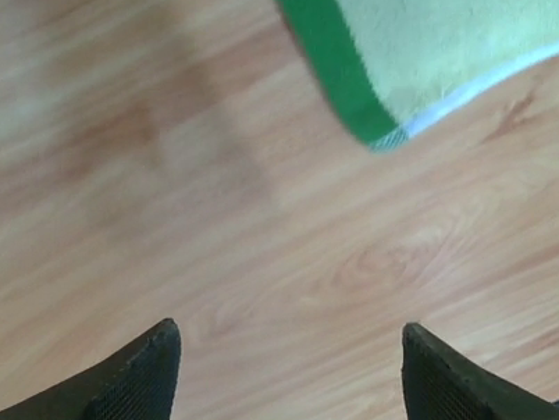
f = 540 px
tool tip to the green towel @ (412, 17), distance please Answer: 10.1 centimeters
